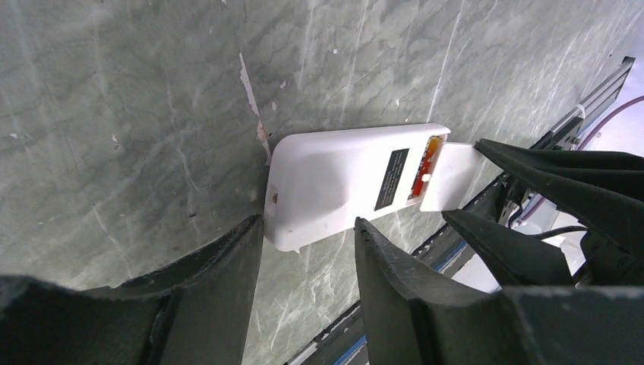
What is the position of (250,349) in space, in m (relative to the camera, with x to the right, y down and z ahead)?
(-0.045, 0.104, 0.206)

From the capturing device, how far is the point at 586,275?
18.8cm

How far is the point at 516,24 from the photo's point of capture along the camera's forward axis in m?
0.23

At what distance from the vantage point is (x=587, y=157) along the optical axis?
17.7 centimetres

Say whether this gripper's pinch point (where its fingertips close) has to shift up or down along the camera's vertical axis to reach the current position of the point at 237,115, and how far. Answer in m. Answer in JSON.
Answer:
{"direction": "up", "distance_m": 0.044}

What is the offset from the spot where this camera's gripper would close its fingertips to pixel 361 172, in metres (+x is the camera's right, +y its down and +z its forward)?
(0.026, -0.024, 0.014)

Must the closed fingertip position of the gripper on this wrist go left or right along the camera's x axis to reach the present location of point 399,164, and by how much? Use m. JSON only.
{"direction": "right", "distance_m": 0.049}

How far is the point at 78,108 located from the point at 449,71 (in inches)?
7.64

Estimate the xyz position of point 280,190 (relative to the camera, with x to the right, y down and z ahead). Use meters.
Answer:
(-0.017, 0.003, 0.140)

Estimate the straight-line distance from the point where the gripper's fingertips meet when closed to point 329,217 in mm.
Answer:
17

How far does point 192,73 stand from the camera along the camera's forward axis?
0.11 m

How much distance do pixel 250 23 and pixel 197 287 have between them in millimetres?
89

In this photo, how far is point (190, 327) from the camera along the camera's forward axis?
0.220 ft

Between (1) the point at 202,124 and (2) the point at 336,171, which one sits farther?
(2) the point at 336,171

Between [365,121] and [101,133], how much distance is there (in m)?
0.12

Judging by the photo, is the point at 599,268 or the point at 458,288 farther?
the point at 599,268

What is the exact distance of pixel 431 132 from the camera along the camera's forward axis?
0.19 metres

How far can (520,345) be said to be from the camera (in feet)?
0.10

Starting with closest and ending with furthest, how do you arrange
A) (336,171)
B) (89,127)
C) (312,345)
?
(89,127) → (336,171) → (312,345)

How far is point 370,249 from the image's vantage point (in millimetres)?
102

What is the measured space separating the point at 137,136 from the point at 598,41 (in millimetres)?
481

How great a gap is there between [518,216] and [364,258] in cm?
44.2

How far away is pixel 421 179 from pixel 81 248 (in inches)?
6.83

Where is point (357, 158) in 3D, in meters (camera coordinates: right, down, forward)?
(0.017, -0.012, 0.156)

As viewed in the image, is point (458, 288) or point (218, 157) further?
point (218, 157)

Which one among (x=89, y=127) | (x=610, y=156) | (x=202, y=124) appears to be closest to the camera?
(x=89, y=127)

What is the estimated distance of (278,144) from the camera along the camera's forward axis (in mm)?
140
